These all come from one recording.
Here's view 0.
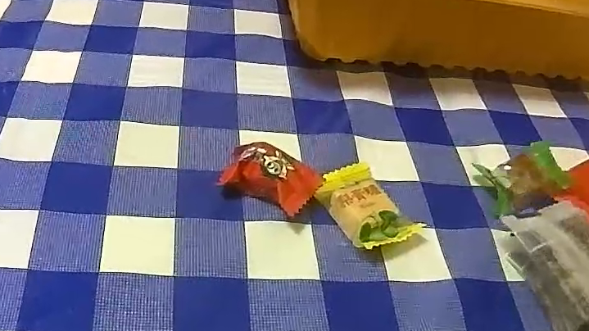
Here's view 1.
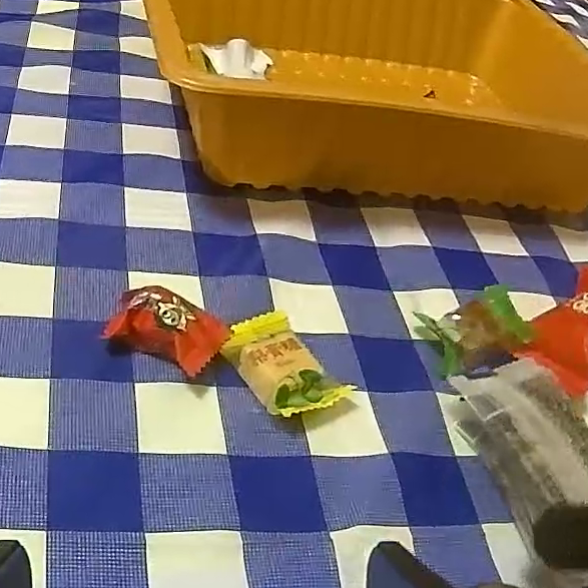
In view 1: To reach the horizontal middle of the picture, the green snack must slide left.
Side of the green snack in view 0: right.
